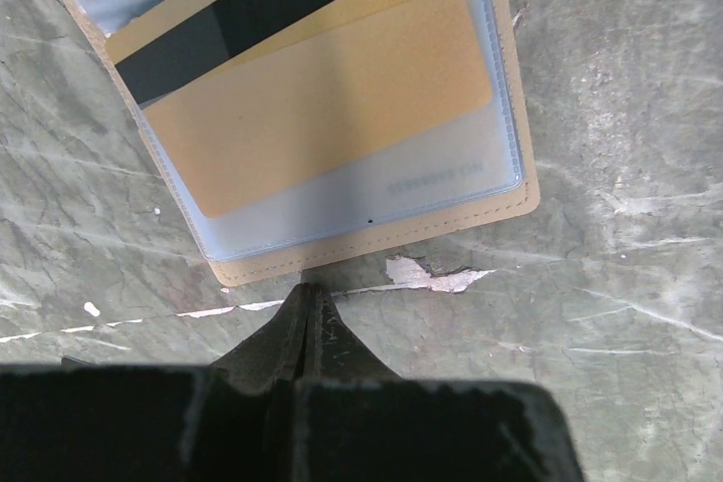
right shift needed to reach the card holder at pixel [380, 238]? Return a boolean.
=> true
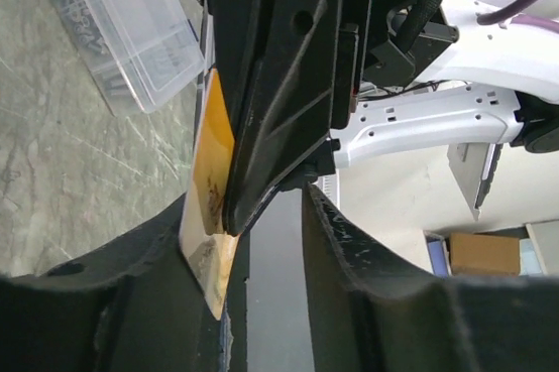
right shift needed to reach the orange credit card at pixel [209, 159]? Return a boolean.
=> false
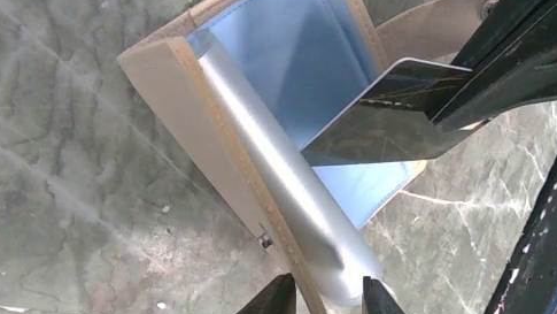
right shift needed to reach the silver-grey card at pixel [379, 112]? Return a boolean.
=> true
